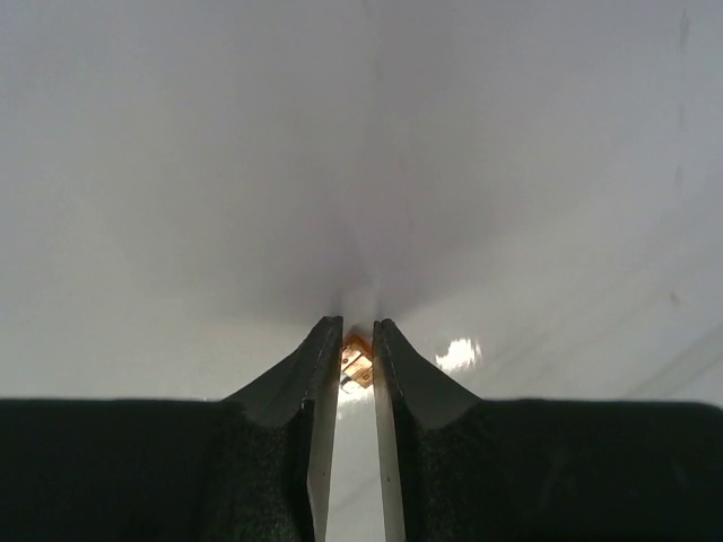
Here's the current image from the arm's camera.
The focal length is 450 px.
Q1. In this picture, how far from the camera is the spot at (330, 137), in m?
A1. roughly 0.130m

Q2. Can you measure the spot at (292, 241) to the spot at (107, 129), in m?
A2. roughly 0.060m

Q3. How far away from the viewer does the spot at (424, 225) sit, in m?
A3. roughly 0.143m

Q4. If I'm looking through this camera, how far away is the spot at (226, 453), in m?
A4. roughly 0.037m

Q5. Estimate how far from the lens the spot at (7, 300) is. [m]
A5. roughly 0.136m

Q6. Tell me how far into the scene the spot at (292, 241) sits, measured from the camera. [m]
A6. roughly 0.140m

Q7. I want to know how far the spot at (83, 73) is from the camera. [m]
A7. roughly 0.117m

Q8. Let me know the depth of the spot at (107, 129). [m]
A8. roughly 0.122m

